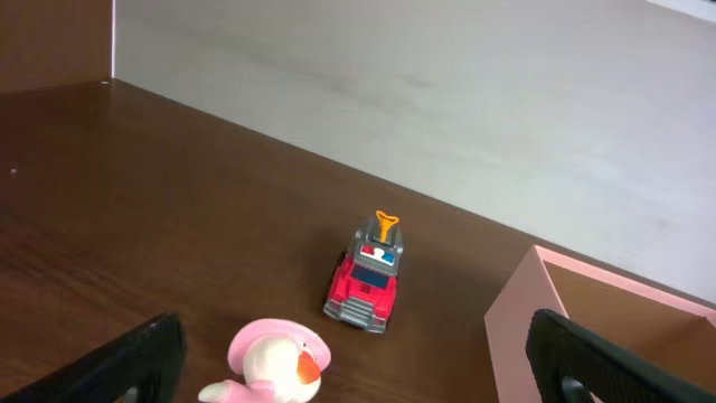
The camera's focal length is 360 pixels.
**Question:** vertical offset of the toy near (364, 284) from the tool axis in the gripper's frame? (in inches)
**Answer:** Down by 5.1 inches.

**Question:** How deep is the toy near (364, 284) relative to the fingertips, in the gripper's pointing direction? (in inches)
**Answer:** Roughly 7.0 inches.

